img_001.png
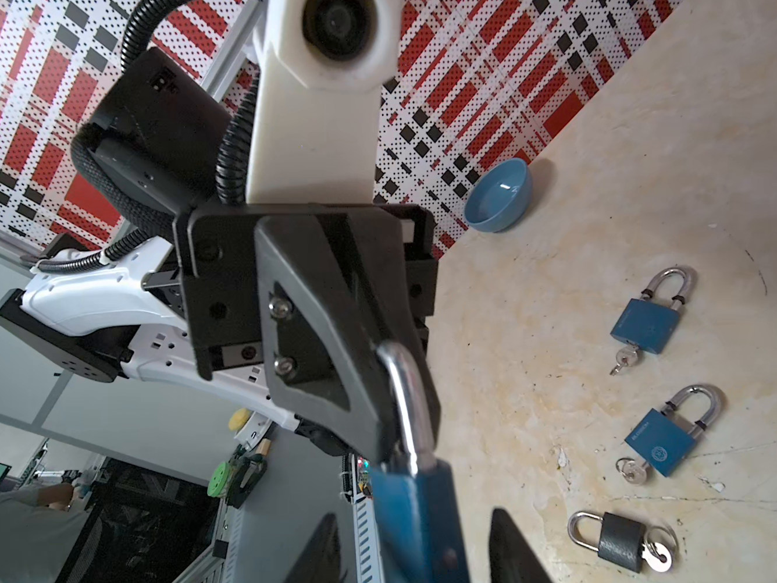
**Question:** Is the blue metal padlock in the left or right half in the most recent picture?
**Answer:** Right

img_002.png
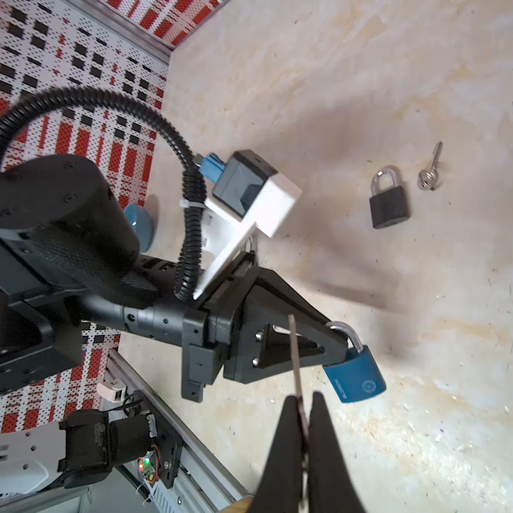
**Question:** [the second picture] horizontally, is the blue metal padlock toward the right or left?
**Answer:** Right

